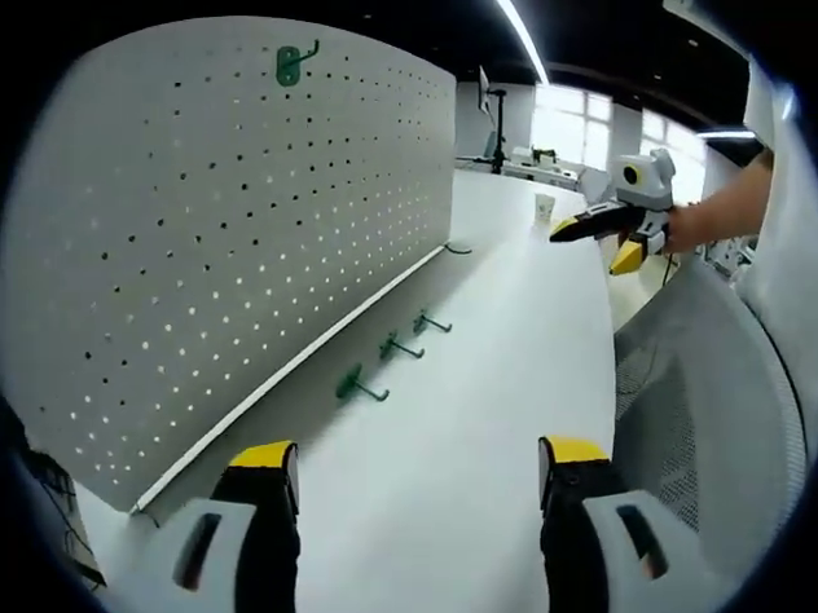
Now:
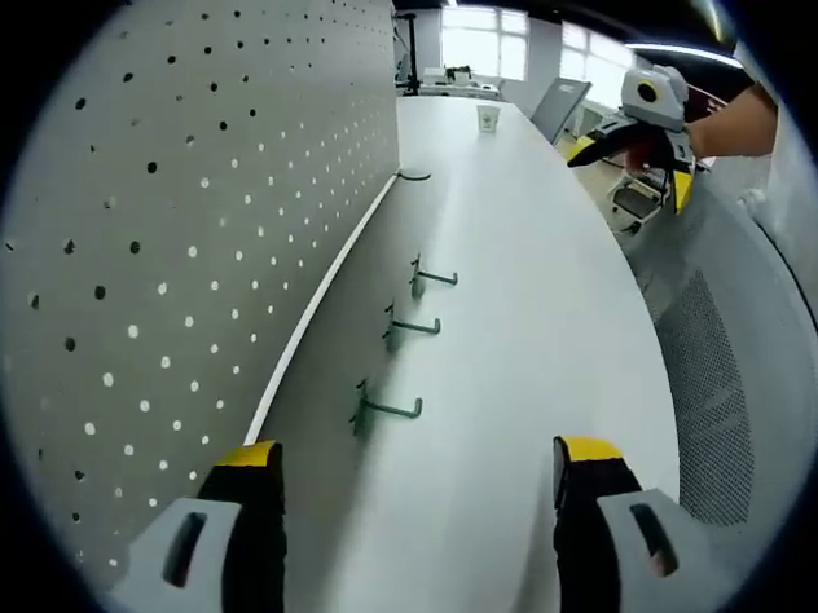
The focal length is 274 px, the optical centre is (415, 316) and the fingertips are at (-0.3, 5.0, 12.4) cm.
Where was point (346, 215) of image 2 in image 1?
[379, 273]
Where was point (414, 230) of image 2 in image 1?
[437, 291]
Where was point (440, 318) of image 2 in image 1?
[426, 349]
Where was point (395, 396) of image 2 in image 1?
[374, 385]
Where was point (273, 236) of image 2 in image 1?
[314, 275]
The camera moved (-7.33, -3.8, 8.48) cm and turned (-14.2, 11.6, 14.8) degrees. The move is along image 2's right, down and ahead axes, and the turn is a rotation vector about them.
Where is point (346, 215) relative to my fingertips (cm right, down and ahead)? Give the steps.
Match in image 1: (379, 273)
Lens distortion: too large to triangulate
Depth by eye ≈ 27.4 cm
Right of the camera ≈ -7.5 cm
Down from the camera ≈ -10.9 cm
Offset = (right, down, depth) - fingertips = (-7.5, -10.9, 27.4) - (-0.3, 5.0, 12.4) = (-7.2, -15.9, 15.0) cm
Between the fingers? no
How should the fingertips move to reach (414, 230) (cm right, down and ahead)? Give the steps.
Match in image 1: (437, 291)
Lens distortion: small
With the camera's turn undone = (437, 291) rotated by (14.2, -11.6, -14.8) degrees = (364, 222)
Disparity in x = 364 - 414 = -50 px
Pixels from centre = 364 - 415 = -51 px
Depth = (focal length · move right - pixels from centre · move ahead) / disparity = (274 · (-7.33) - (-51) · 8.48) / (-50) = (-2008.42 - (-432.48)) / (-50) = -1575.94 / (-50) = 31.5 cm
Right of the camera ≈ -0.1 cm
Down from the camera ≈ -10.3 cm
Offset = (right, down, depth) - fingertips = (-0.1, -10.3, 31.5) - (-0.3, 5.0, 12.4) = (0.2, -15.3, 19.1) cm
Between the fingers? no
